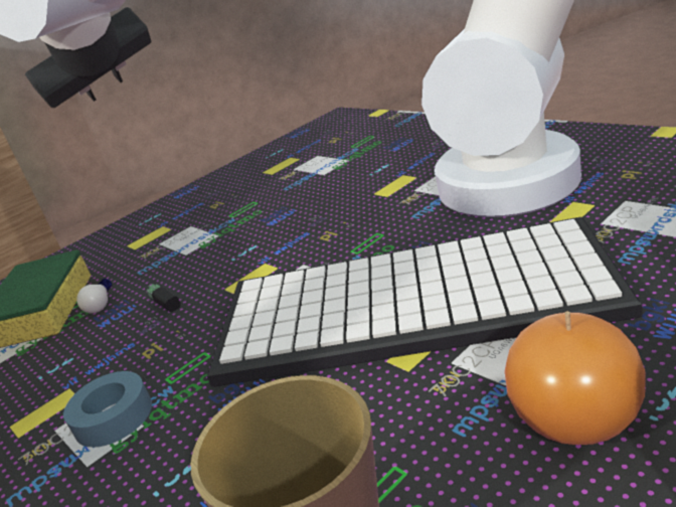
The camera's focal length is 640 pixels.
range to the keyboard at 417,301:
0.475 m
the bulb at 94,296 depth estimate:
0.601 m
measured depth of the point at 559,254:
0.485 m
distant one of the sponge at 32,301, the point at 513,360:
the sponge at 32,301
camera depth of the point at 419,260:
0.526 m
